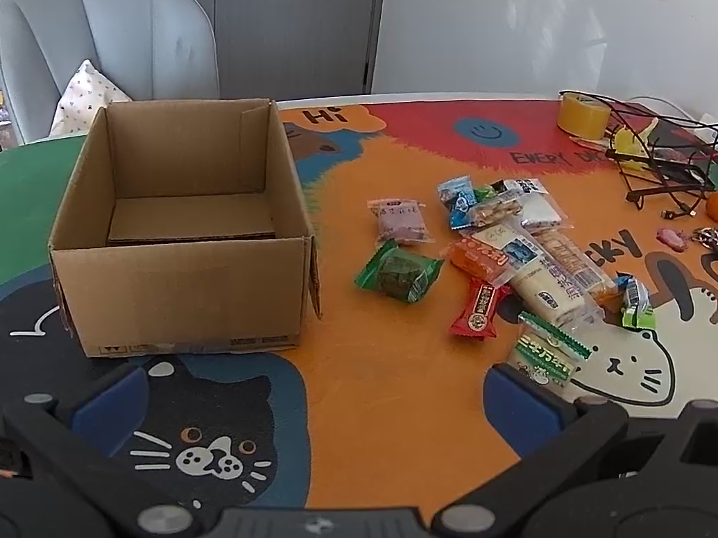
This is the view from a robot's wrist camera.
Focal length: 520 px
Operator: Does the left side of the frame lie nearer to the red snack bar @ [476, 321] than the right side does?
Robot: No.
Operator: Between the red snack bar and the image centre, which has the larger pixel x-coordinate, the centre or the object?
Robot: The object.
